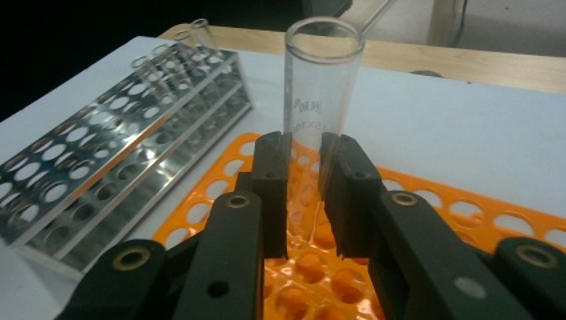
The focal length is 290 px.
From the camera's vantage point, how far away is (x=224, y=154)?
23.9cm

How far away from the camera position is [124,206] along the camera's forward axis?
0.252 meters

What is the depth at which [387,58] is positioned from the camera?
40.5 cm

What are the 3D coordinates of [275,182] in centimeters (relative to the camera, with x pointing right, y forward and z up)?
(-0.2, 7.8, -0.6)

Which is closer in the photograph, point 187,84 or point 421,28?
point 187,84

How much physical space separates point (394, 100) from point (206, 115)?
0.658 feet

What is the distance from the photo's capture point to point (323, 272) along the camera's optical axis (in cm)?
16.1

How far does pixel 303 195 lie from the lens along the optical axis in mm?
91

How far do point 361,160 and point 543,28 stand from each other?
2.016 metres

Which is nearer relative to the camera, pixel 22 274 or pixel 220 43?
pixel 22 274

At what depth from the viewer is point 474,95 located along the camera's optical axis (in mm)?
296

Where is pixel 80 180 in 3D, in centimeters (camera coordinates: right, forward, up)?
(-15.1, 21.5, -1.6)

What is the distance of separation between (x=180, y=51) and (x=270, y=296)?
10.68 inches

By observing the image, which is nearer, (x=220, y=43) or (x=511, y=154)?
(x=511, y=154)

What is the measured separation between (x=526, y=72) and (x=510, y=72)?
1.5 centimetres

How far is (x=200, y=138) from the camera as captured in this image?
30.6 centimetres

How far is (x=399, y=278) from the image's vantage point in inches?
2.86

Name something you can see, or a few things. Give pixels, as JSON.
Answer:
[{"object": "clear glass test tube", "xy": [322, 86]}]
